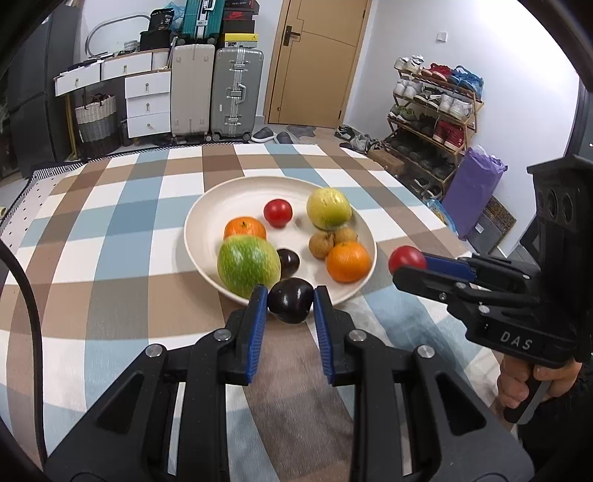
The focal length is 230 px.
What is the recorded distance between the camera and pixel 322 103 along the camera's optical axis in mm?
2453

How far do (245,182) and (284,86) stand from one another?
7.900 feet

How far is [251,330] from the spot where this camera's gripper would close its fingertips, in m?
0.049

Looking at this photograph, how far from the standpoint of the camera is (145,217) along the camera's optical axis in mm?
245

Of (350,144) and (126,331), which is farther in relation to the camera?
(350,144)

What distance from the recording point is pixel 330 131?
8.394 ft

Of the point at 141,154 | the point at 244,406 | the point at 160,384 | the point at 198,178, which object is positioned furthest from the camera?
the point at 141,154

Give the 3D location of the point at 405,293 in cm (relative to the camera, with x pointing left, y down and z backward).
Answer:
(-12.6, 6.6, -22.2)

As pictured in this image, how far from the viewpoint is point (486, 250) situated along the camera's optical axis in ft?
3.637

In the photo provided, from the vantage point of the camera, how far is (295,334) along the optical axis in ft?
0.573

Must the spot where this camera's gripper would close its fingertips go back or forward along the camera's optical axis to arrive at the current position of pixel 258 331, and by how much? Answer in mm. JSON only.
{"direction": "back", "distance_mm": 40}

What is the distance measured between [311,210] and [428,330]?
0.186m

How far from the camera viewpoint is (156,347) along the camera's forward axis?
0.222 feet

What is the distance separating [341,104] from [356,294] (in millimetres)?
2950

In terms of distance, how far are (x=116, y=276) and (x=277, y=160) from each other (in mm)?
333

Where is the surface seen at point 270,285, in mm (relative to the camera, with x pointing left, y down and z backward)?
(15, 39, -169)

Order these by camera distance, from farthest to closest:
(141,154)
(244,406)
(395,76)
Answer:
(395,76), (141,154), (244,406)

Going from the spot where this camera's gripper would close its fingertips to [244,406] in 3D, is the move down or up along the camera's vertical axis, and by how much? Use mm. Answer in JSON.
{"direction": "down", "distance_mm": 86}

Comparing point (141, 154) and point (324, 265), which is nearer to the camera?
point (324, 265)

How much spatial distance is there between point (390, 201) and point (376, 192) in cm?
3.2

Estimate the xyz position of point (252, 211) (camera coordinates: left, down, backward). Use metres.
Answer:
(0.047, -0.026, -0.276)

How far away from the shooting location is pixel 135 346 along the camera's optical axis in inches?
5.31

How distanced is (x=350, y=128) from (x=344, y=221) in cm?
260.5

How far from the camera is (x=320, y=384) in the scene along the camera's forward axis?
5.65 inches

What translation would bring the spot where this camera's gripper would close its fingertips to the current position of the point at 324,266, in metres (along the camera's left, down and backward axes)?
(-0.035, 0.000, -0.100)

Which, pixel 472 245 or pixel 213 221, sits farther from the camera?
pixel 472 245

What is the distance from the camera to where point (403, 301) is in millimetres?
213
